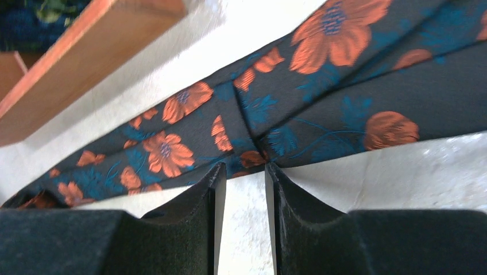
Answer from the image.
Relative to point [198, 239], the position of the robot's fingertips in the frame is higher.
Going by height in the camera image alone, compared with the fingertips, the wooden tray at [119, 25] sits higher.
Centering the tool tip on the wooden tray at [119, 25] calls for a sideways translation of 6.2 cm left.
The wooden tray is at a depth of 12.1 cm.
